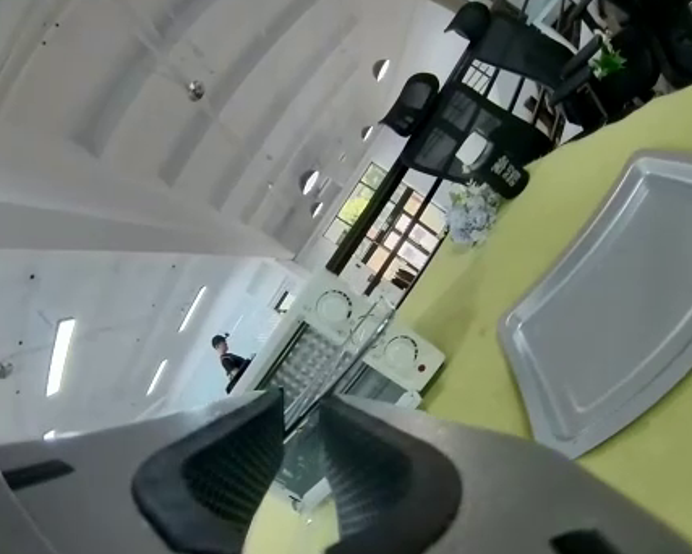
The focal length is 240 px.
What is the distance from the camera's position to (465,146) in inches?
19.88

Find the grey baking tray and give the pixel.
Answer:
(645, 295)

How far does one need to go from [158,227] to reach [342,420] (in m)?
1.906

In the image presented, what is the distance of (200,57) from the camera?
1.930m

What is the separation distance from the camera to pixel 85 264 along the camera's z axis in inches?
81.06

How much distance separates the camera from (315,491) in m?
0.376

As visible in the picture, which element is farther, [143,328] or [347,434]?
[143,328]

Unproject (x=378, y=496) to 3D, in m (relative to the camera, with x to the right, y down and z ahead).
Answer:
(0.014, 0.076, 0.070)

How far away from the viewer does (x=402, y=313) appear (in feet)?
2.337

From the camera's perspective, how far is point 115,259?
2568mm

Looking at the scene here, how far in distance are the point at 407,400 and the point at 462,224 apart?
1.306 ft

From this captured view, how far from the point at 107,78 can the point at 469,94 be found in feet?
9.512

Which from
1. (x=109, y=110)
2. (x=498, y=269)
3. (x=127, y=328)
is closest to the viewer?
(x=498, y=269)

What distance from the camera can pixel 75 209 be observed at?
28.40 inches

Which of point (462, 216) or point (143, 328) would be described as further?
point (143, 328)

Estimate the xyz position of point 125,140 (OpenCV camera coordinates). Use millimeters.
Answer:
(-2240, -1474, 1711)

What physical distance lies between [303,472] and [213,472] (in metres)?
0.506

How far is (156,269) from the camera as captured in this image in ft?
11.682

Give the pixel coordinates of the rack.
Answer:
(337, 352)
